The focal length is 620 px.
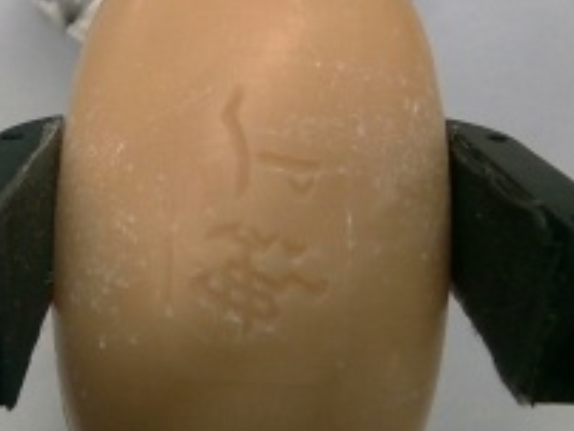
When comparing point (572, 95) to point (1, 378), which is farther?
point (572, 95)

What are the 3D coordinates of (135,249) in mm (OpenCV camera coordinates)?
(-19, 4, 74)

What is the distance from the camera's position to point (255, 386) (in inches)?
2.98

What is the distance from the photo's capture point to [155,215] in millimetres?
74

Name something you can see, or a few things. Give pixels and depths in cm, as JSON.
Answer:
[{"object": "soap", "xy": [252, 221], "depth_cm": 7.5}]

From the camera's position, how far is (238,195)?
0.245 feet

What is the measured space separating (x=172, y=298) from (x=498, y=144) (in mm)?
54

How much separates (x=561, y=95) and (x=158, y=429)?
0.570 feet

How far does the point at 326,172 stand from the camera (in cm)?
7.8

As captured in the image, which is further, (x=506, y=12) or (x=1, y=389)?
(x=506, y=12)

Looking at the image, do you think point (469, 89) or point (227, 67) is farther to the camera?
point (469, 89)

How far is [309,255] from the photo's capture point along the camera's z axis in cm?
7.6

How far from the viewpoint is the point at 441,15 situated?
0.200 metres

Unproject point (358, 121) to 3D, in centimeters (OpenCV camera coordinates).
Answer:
(0.9, -1.2, 8.1)

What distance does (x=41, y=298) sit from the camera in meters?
0.083

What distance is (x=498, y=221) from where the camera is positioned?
3.37 inches

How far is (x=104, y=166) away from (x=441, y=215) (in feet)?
0.156
